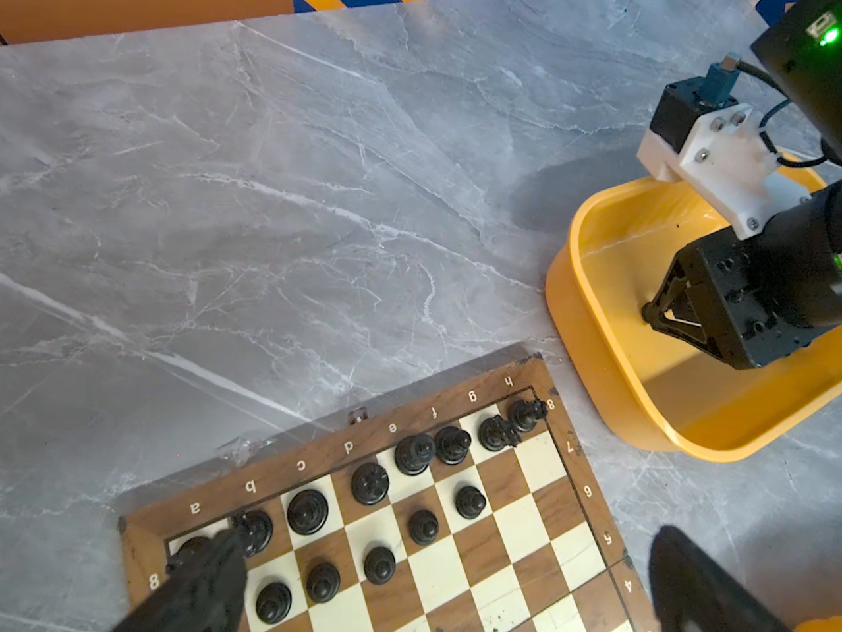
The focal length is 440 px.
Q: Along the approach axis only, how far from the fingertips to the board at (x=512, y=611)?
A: About 77 millimetres along the axis.
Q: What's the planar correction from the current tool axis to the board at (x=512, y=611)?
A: In the gripper frame, pointing the fingers straight at the board at (x=512, y=611) calls for a shift of 34 millimetres to the right and 152 millimetres down.
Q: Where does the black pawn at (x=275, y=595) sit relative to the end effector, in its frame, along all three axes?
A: 80 millimetres to the left, 120 millimetres down and 67 millimetres forward, gripper frame.
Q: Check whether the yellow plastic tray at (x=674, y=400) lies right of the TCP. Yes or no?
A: Yes.
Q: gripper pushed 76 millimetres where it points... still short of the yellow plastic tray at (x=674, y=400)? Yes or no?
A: Yes.
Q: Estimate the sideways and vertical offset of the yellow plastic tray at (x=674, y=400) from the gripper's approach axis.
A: To line the gripper up with the yellow plastic tray at (x=674, y=400) in its own frame, it should move 162 millimetres to the right and 112 millimetres down.
